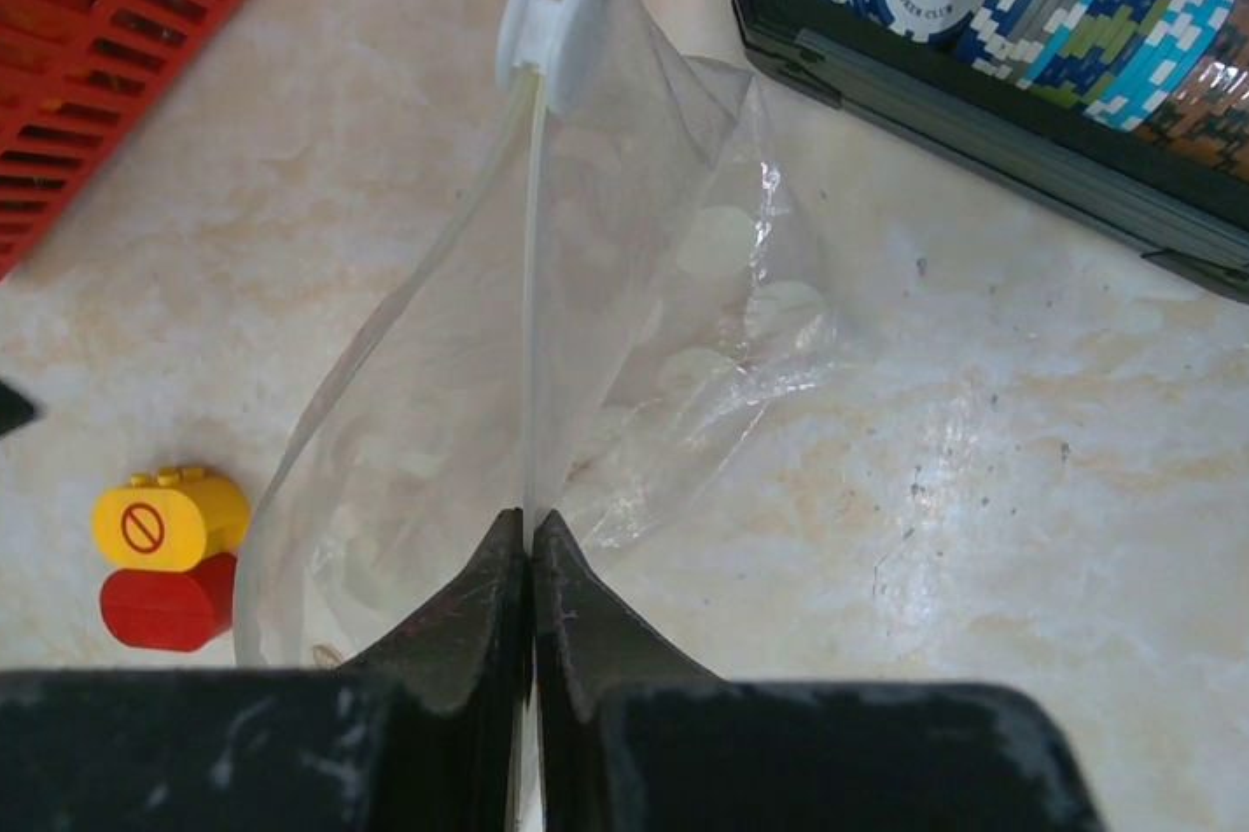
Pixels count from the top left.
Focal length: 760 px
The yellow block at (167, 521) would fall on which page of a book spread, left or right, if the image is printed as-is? Left.
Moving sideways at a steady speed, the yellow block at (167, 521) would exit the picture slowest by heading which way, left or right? Right.
